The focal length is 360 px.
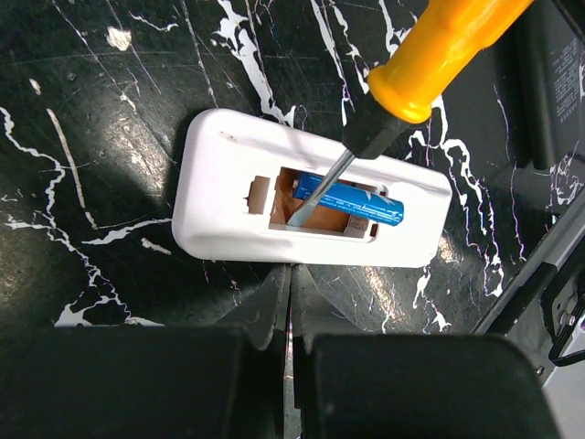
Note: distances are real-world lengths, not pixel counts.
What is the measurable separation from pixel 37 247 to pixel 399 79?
11.0cm

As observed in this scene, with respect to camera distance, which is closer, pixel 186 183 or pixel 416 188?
pixel 186 183

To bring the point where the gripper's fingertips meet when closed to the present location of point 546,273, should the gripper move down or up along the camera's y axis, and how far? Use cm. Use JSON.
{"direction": "down", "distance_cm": 2.6}

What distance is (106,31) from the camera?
0.101 meters

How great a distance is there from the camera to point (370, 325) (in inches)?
3.22

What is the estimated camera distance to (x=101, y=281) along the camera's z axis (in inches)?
4.51

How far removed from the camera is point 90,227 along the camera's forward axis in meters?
0.109

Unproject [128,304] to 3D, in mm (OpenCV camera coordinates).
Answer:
(-56, 28, 121)

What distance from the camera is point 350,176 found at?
13.4cm

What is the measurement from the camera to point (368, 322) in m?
0.084

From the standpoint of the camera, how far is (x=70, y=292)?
0.362 feet

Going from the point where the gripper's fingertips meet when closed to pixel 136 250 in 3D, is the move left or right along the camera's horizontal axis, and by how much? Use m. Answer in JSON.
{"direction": "left", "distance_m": 0.051}

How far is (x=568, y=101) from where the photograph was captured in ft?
0.736

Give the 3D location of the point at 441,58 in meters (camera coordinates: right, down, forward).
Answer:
(0.033, -0.037, 0.079)

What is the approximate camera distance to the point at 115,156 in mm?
109

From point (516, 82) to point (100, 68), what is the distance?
22.9cm

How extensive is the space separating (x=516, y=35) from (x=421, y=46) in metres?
0.171

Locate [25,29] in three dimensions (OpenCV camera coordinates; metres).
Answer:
(-0.070, -0.050, 0.091)

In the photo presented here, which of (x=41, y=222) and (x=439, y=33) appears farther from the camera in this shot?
(x=41, y=222)

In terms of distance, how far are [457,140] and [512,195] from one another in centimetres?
8.0

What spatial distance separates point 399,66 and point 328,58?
6.6 cm

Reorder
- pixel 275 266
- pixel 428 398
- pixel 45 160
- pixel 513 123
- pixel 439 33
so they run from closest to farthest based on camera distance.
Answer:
pixel 428 398 < pixel 439 33 < pixel 45 160 < pixel 275 266 < pixel 513 123

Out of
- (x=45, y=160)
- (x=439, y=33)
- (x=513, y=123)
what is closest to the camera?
(x=439, y=33)

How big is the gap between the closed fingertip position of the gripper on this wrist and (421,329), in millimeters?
118

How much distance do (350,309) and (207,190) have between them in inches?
2.25

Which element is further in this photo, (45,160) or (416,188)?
(416,188)

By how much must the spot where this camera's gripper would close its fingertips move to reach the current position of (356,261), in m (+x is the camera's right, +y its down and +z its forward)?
(0.028, -0.003, 0.000)
